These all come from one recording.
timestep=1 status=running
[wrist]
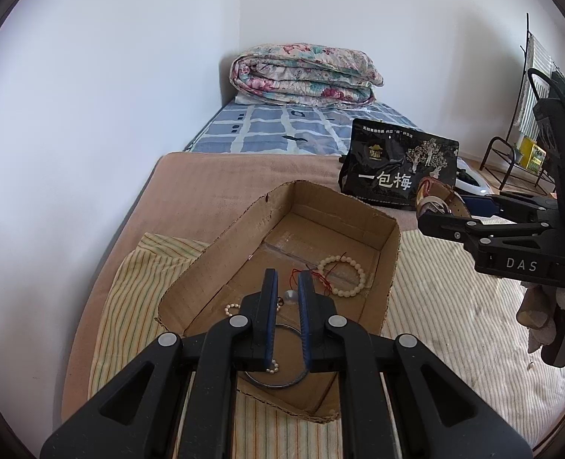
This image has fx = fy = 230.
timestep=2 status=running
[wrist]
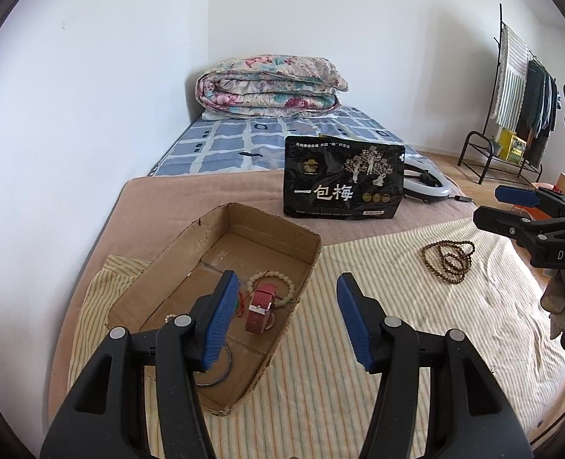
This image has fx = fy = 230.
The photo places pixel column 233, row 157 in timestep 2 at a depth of 66 centimeters.
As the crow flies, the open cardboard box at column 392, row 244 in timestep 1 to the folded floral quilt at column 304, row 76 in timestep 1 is 96 centimeters.
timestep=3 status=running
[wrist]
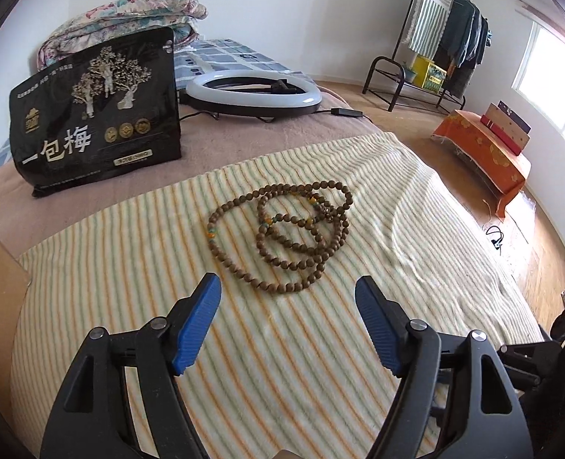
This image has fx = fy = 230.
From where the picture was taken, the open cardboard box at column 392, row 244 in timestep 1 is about 27 centimeters away.
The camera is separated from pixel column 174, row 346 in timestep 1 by 6 centimeters.
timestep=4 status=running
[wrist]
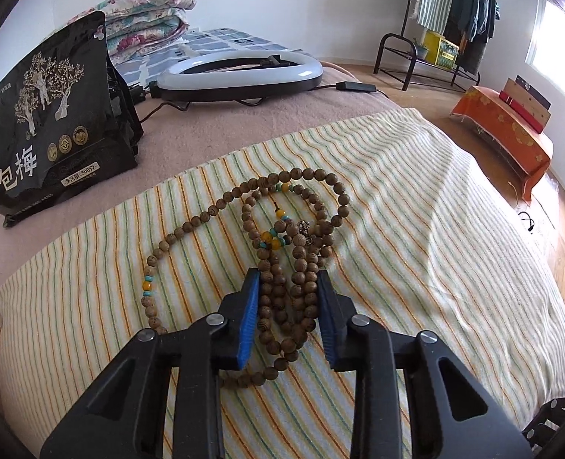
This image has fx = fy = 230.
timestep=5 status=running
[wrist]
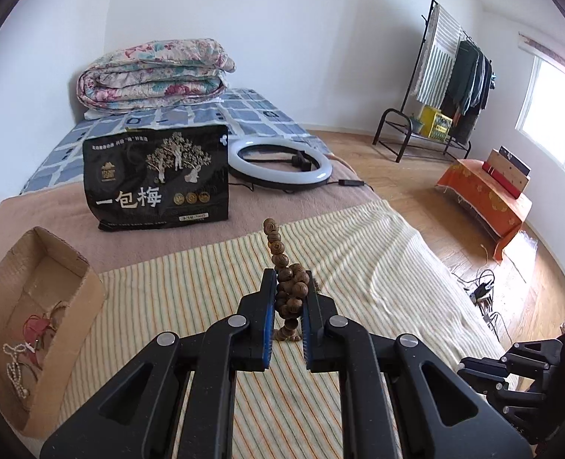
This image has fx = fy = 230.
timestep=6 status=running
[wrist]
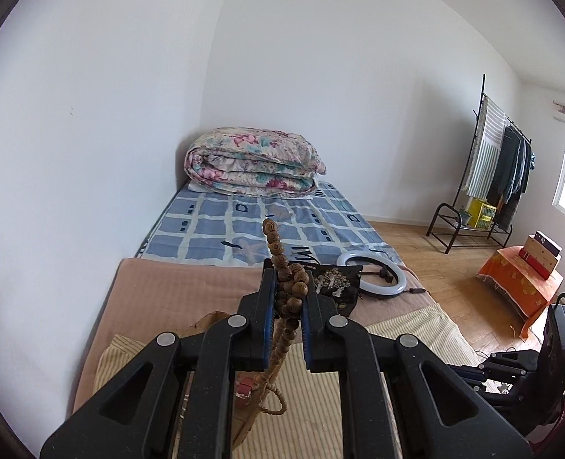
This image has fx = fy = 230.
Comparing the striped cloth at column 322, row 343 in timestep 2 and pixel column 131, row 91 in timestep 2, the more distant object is pixel column 131, row 91 in timestep 2.
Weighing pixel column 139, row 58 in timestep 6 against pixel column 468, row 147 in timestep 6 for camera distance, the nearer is pixel column 139, row 58 in timestep 6.
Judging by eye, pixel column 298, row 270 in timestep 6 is 11 centimeters from the camera.
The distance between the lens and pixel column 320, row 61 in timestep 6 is 130 centimeters.
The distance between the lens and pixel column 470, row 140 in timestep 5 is 201 centimeters.
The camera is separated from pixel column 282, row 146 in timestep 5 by 60 centimeters.
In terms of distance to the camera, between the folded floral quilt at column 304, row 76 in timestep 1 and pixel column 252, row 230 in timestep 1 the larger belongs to the folded floral quilt at column 304, row 76 in timestep 1.
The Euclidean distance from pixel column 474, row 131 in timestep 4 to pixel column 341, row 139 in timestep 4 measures 154 centimeters.
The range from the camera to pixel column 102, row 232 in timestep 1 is 29 centimeters.
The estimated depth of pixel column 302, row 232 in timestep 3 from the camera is 20 centimeters.
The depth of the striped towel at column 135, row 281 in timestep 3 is 15 centimeters.
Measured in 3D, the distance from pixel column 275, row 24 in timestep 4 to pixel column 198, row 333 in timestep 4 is 166 centimeters.
